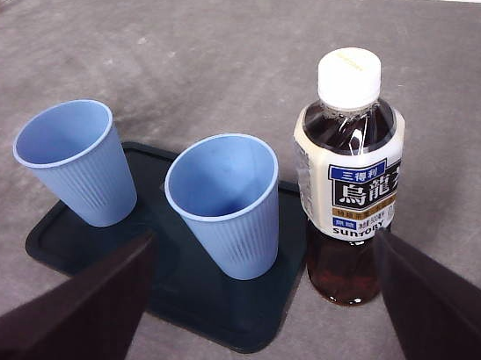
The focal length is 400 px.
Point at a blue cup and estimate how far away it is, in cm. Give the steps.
Position in the image: (221, 182)
Endpoints: (221, 134), (221, 269)
Size in the image = 269 - 134 = 135 px
True size ≈ 10.9 cm
Depth = focal length * true size / size in the image = 400 * 10.9 / 135 = 32.3 cm
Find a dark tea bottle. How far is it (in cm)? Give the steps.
Position in the image: (348, 132)
Endpoints: (297, 170), (397, 182)
Size in the image = sqrt((397 - 297)^2 + (182 - 170)^2) = 101 px
True size ≈ 5.6 cm
Depth = focal length * true size / size in the image = 400 * 5.6 / 101 = 22.2 cm
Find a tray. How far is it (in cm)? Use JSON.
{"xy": [236, 313], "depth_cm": 31.8}
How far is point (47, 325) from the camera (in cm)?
7.3
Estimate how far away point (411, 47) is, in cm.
54.8
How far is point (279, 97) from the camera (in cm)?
51.0
